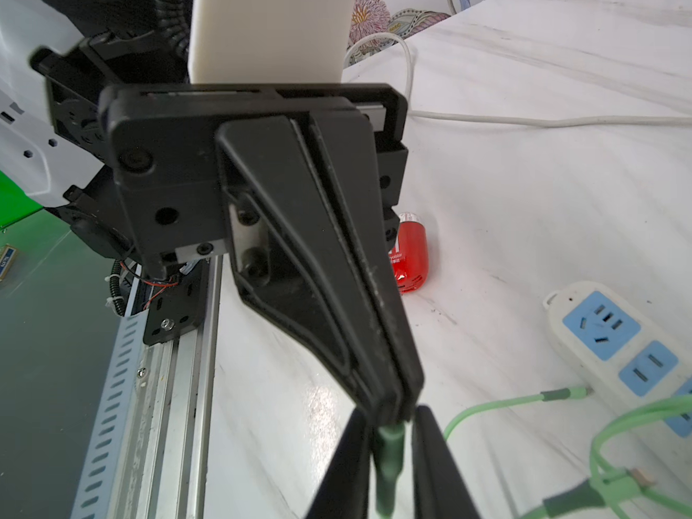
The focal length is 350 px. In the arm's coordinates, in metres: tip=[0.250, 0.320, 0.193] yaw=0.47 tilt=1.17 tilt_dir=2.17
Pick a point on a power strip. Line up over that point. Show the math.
Power strip: at (626, 348)
Where the gripper would land: (392, 431)
Gap right in the picture ≈ 0.110 m
Gap up in the picture ≈ 0.066 m
Picture right, in the arm's axes = (cos(yaw), sin(yaw)) = (cos(0.47), sin(0.47)) = (0.892, 0.453)
Picture up, in the arm's axes = (-sin(yaw), cos(yaw)) = (-0.453, 0.892)
Move = gap right × picture right + gap up × picture up = 0.110 × (0.892, 0.453) + 0.066 × (-0.453, 0.892) = (0.068, 0.109) m
New position = tip + move = (0.250, 0.320) + (0.068, 0.109) = (0.318, 0.429) m
Length of the move = √(0.068² + 0.109²) = 0.128 m
Already lined up (within 0.02 m)? 0.128 ≥ 0.02, so no
